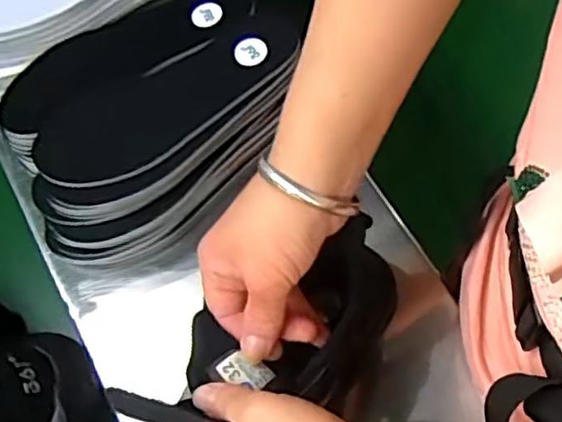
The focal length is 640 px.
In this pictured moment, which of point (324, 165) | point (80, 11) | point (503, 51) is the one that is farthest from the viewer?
point (503, 51)

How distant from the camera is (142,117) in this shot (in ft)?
1.636

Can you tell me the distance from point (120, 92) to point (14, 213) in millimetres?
158

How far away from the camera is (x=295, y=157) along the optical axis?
31.3 cm

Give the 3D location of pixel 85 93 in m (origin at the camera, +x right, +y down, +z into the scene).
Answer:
(-0.129, -0.078, 0.493)

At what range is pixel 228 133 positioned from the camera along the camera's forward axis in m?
0.478

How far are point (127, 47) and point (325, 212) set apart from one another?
0.262m

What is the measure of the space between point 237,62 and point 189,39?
47 millimetres

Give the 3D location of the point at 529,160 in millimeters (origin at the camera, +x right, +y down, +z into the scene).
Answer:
(97, -20, 244)

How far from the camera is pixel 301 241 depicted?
1.049ft

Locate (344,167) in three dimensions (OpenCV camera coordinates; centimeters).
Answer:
(3.2, -2.0, 31.6)

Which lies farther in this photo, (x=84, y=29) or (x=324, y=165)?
(x=84, y=29)

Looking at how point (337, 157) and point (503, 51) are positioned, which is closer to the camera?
point (337, 157)

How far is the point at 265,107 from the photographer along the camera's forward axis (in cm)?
48.4

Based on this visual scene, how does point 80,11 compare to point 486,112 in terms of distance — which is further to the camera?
point 486,112

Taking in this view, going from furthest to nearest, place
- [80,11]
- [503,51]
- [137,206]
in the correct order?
[503,51] → [80,11] → [137,206]

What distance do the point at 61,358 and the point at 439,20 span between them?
32.4cm

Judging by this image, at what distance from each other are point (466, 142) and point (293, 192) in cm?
41.0

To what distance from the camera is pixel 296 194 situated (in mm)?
316

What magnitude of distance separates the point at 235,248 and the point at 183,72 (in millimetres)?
208

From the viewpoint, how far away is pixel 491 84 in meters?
0.658

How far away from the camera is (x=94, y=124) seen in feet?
1.629

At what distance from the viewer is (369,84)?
307 mm
